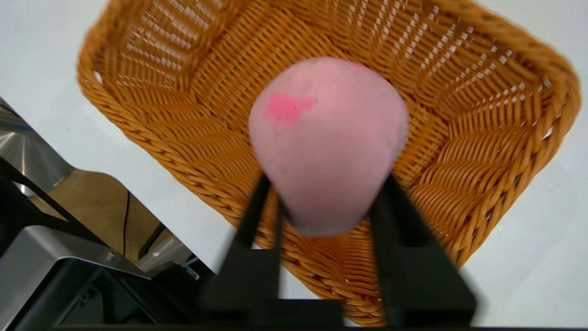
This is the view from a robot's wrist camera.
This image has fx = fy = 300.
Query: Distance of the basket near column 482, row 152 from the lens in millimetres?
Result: 204
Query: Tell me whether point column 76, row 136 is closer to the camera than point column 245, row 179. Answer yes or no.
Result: no
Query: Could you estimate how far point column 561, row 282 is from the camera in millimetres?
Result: 233
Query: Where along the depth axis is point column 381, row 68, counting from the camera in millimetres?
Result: 269
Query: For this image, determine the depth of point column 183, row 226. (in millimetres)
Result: 290
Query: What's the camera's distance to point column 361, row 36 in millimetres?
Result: 260
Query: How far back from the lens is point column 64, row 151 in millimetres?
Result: 323
